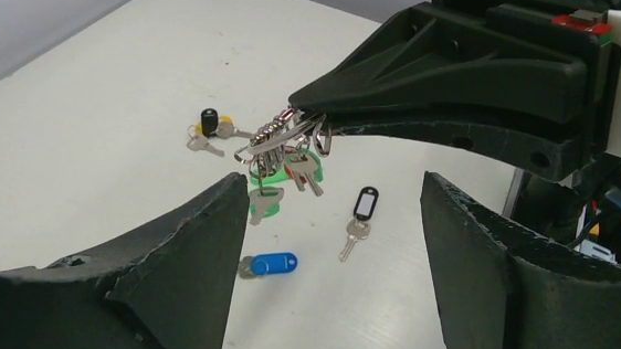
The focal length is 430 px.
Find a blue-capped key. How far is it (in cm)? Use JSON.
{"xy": [265, 263], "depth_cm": 44.5}
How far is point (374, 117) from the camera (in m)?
0.20
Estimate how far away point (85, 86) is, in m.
0.62
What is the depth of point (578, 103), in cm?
15.4
